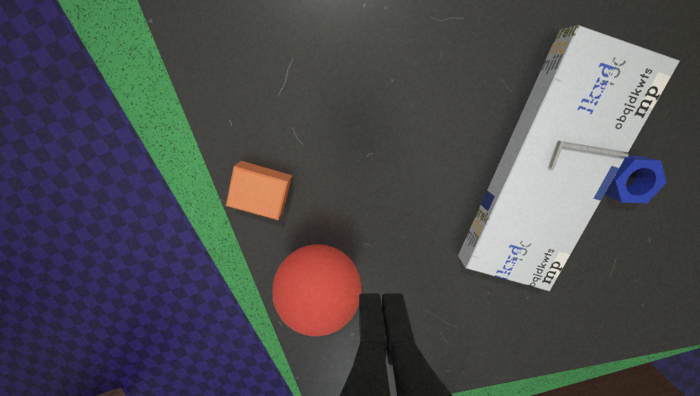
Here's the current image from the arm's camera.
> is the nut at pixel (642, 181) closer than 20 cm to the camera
no
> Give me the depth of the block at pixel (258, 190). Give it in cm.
24.4
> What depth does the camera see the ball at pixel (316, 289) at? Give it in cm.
22.3
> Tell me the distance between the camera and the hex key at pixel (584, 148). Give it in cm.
22.8
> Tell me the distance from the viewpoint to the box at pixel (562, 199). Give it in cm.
24.4
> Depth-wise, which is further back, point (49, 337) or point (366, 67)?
point (49, 337)
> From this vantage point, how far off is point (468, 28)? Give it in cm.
22.9
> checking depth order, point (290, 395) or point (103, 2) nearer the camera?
point (103, 2)
